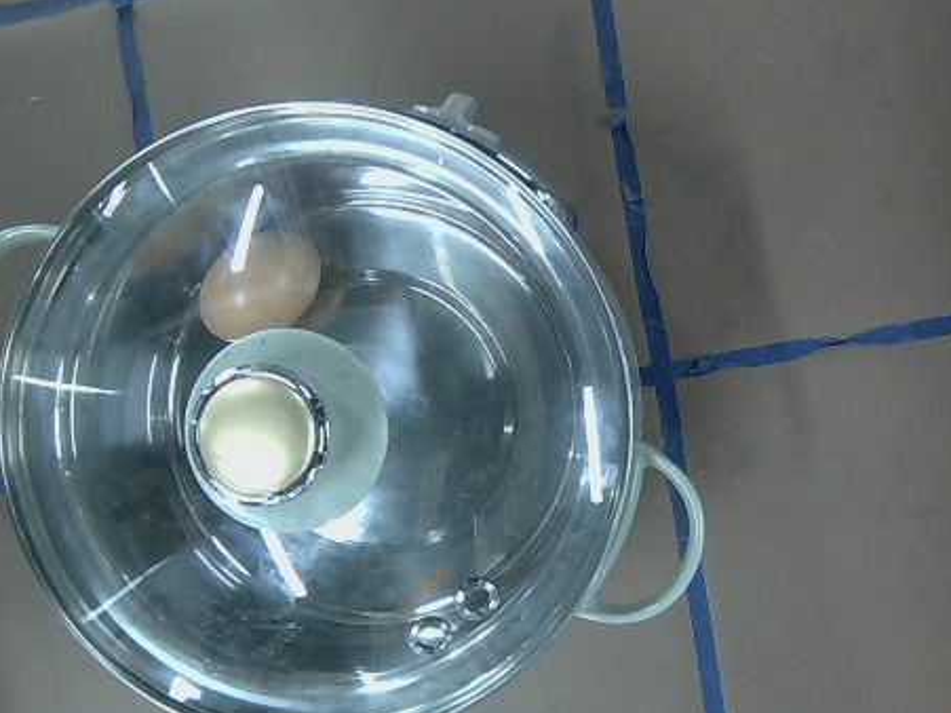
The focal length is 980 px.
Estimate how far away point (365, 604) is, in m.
0.40
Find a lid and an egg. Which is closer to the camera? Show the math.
Lid: at (321, 368), depth ≈ 32.0 cm
Egg: at (260, 290), depth ≈ 41.9 cm
Depths: 32.0 < 41.9
Closer to the camera: lid
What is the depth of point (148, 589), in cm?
38.9
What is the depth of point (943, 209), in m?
0.48
